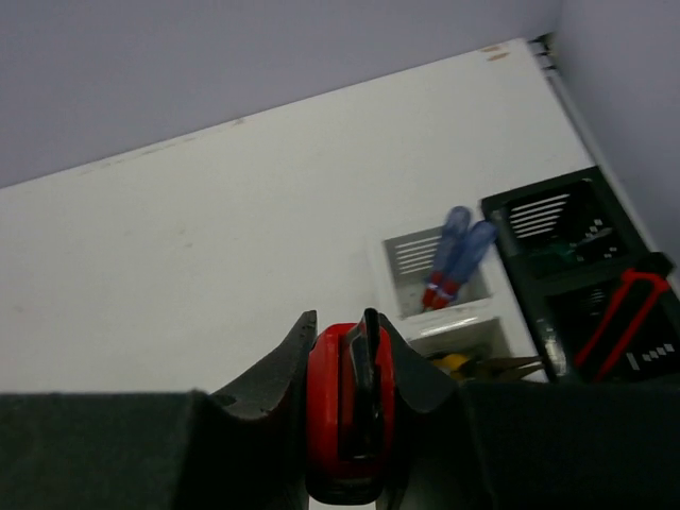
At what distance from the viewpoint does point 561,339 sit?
0.31 meters

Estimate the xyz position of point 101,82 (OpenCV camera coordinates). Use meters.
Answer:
(-0.335, -0.241, 0.569)

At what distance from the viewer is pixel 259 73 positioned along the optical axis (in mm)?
598

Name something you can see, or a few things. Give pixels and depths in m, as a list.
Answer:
- red-and-black-handled cutters (342, 415): 0.084 m
- black bin (531, 213): 0.387 m

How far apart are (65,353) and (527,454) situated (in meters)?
0.65

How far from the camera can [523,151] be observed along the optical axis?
528mm

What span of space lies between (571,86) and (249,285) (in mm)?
519

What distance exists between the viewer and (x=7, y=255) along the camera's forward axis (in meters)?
0.63

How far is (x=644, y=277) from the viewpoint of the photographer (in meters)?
0.30

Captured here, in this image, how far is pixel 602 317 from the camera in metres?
0.34

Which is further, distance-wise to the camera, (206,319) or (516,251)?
(206,319)

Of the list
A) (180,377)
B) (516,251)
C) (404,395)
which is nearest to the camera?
(404,395)

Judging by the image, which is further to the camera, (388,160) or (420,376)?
(388,160)

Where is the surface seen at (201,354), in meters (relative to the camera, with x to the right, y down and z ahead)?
(-0.173, 0.116, 0.502)

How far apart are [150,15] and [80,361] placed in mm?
442

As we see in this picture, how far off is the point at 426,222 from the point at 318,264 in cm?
18.8

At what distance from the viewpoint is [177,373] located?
0.50 m

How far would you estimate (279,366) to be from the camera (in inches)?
3.77
